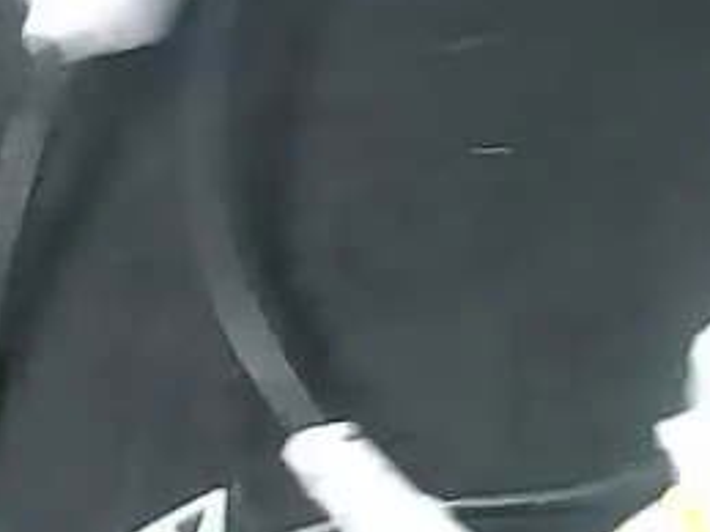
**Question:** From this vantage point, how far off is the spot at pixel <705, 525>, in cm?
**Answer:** Approximately 11.8 cm

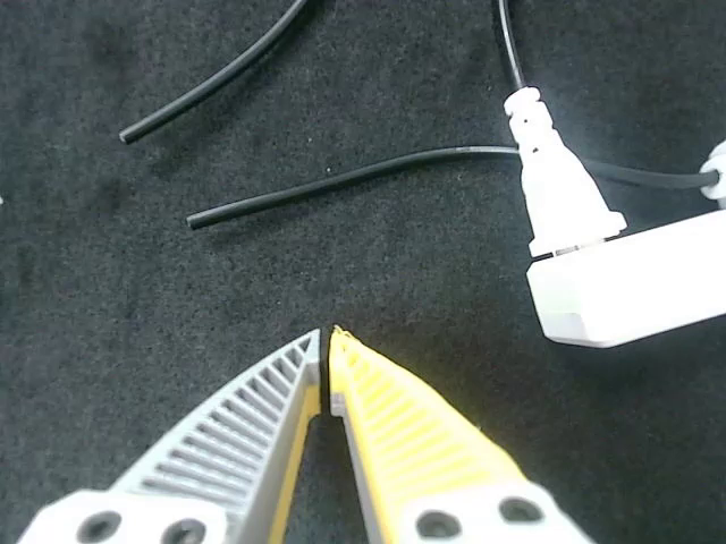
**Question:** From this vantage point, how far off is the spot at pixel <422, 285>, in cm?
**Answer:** Approximately 13.7 cm

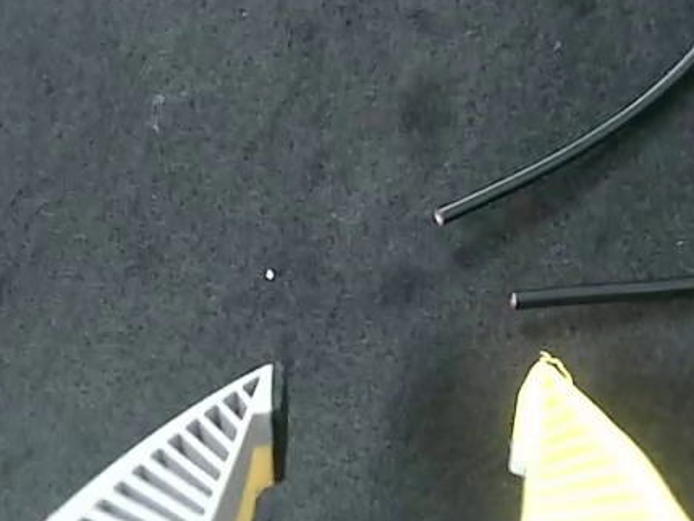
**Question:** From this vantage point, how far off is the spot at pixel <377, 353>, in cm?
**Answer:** Approximately 15.6 cm

